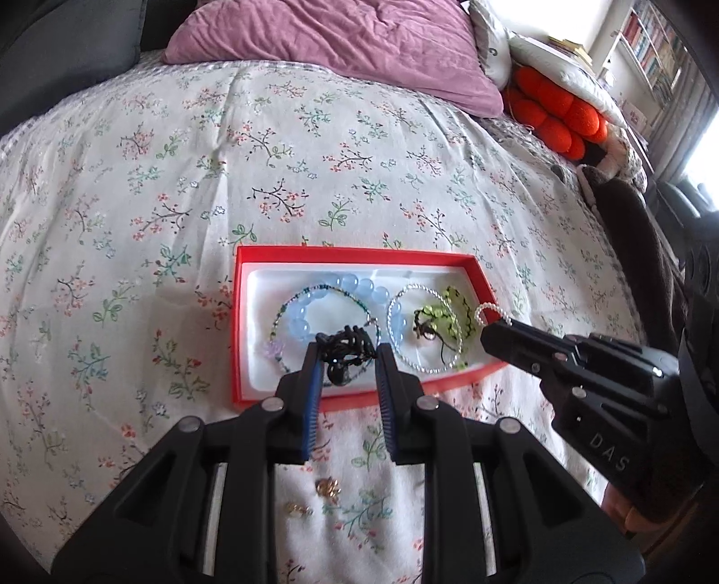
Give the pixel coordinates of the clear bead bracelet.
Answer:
(404, 332)

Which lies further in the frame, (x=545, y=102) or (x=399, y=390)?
(x=545, y=102)

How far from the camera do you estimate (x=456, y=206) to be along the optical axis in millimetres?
312

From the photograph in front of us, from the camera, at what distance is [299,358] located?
14.7 cm

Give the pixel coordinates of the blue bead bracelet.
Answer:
(314,314)

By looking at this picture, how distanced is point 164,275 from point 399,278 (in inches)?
6.94

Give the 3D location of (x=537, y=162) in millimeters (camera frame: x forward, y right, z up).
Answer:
(449, 408, 258)

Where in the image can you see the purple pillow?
(341,40)

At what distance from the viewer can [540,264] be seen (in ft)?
1.044

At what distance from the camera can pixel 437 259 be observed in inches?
7.90

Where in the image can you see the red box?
[359, 399]

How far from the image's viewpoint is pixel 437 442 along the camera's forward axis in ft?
0.201

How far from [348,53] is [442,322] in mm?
542

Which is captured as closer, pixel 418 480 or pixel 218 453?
pixel 218 453

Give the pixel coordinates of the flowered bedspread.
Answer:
(314,157)

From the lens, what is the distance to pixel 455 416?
0.230 feet

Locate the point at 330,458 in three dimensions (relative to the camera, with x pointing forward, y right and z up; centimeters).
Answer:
(15.2, -1.1, -11.3)

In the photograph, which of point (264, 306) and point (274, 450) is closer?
point (274, 450)

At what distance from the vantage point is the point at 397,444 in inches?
2.61

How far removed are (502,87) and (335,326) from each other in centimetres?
91.4

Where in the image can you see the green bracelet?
(432,311)

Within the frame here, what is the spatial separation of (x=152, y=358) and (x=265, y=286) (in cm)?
9.5

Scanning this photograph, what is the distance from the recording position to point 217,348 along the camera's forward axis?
168mm
